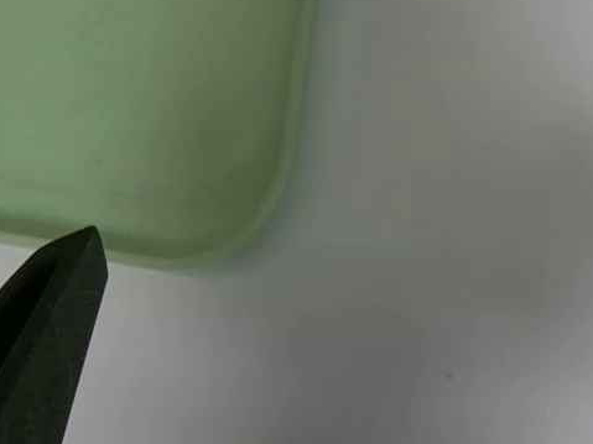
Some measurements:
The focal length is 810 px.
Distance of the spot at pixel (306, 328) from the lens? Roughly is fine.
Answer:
~22 centimetres.
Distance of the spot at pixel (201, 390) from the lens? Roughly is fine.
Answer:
~23 centimetres.
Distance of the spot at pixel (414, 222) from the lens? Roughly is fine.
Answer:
~21 centimetres.
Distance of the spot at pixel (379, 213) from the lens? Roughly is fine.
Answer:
~22 centimetres.
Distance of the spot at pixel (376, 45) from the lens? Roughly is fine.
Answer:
~22 centimetres.
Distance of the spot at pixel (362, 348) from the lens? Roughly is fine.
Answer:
~22 centimetres.
